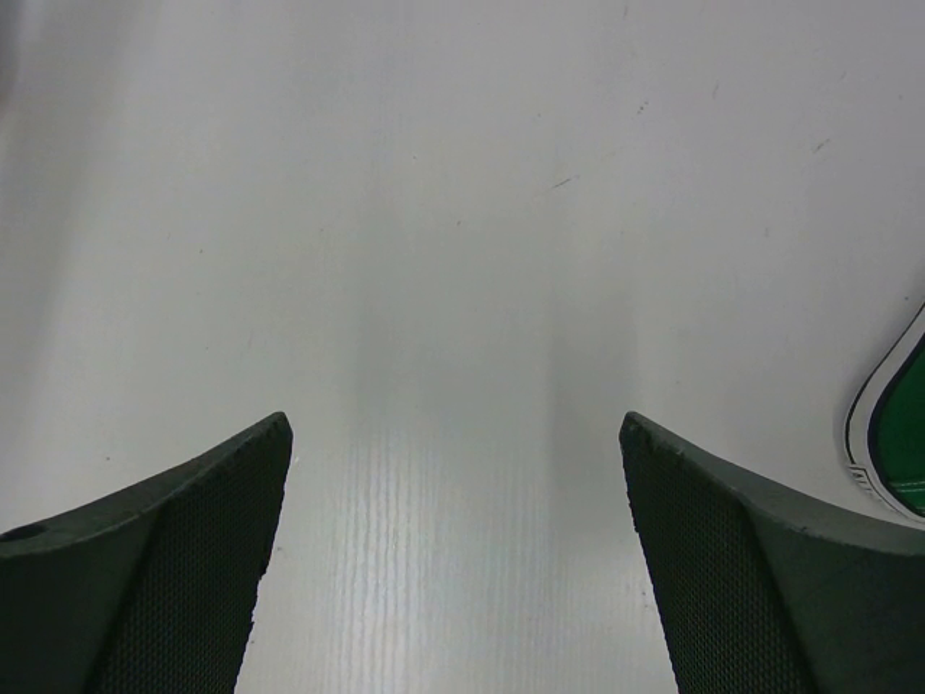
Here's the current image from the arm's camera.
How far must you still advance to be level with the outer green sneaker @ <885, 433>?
4.2cm
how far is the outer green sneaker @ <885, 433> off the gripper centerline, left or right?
17.9cm to the right
